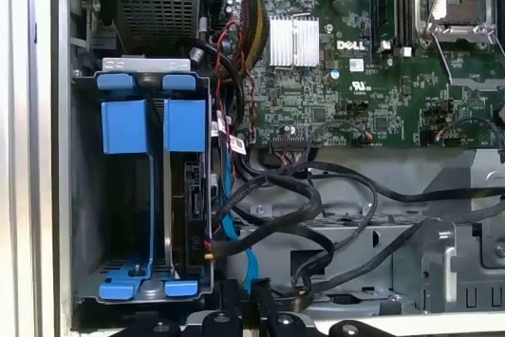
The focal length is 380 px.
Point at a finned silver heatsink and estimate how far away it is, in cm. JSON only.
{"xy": [293, 33], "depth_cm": 33.0}
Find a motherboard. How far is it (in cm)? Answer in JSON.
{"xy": [414, 59], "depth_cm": 34.6}
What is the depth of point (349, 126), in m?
0.341
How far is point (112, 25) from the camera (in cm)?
22.2
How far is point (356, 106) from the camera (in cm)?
33.6
